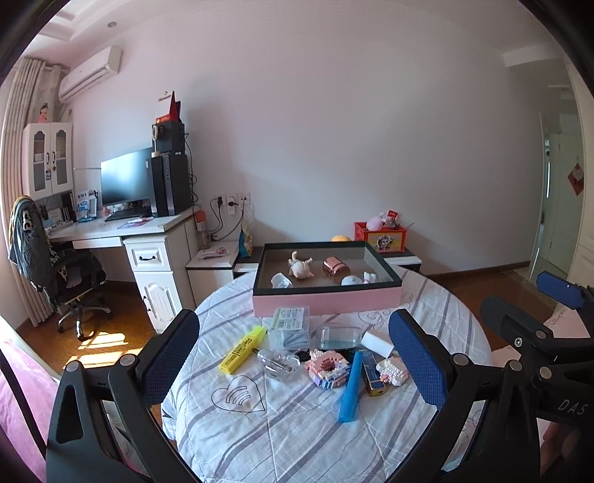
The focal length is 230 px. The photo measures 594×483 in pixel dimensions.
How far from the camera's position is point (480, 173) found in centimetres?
148.0

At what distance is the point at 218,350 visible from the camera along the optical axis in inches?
12.35

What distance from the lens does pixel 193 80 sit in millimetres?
1232

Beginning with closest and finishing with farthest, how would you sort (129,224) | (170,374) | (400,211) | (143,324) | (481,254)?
(170,374) < (129,224) < (143,324) < (400,211) < (481,254)

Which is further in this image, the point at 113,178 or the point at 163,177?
the point at 113,178

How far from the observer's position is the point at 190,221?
135.4 cm

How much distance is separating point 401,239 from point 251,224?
41.09 inches

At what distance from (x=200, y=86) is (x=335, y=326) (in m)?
1.712

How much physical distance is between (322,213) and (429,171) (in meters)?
0.930

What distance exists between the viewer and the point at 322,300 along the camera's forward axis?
1.300 ft

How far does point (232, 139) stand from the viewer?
1.393m

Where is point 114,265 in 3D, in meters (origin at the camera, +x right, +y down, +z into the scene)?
(-1.688, 0.193, 1.687)

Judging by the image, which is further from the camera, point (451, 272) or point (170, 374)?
point (451, 272)

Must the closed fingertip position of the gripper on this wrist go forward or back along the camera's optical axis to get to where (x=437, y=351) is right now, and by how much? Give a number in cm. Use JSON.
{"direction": "back", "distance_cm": 6.2}

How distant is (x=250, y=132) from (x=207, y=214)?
640 mm

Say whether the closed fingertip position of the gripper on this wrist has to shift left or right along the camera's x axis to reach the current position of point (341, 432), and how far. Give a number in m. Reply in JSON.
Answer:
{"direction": "right", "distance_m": 0.054}

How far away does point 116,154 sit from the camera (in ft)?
4.464

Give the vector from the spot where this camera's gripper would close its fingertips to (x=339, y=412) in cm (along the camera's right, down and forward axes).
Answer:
(5.4, 15.5, 7.4)

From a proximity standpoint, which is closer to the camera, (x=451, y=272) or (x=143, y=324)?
(x=143, y=324)

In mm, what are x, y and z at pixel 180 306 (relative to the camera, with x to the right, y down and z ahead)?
(-651, 357, 1183)

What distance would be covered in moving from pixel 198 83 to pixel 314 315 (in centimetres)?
169.5

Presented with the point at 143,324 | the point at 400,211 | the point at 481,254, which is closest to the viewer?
the point at 143,324

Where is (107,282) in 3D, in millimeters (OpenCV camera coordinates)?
(-1869, 386, 1739)

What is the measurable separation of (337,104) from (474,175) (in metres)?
1.365

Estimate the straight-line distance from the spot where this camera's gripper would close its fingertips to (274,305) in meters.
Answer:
0.279

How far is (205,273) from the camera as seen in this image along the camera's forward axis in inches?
50.23

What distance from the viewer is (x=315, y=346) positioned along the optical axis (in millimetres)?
320
